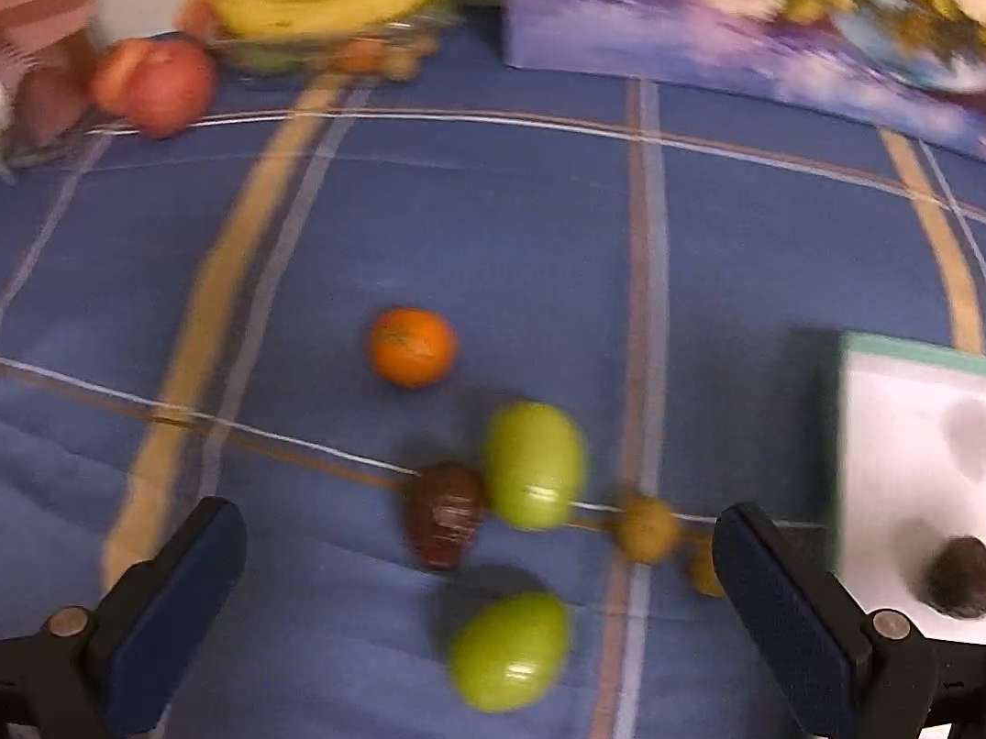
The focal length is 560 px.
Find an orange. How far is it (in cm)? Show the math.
Position in the image: (411, 342)
Edge pixels: (370, 348), (456, 348)
Size in the image = 456 − 370 = 86 px
Physical size ≈ 3.8 cm
Distance from the camera = focal length × physical size ÷ size in the image = 560 × 3.8 ÷ 86 = 24.7 cm
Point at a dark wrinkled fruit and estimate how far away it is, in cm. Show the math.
Position in the image: (447, 495)
Edge pixels: (404, 517), (482, 517)
Size in the image = 482 − 404 = 78 px
Physical size ≈ 3.0 cm
Distance from the camera = focal length × physical size ÷ size in the image = 560 × 3.0 ÷ 78 = 21.5 cm
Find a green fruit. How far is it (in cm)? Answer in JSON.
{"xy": [508, 653], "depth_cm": 17.3}
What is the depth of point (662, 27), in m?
0.325
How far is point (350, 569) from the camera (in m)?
0.220
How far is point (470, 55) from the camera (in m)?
0.386
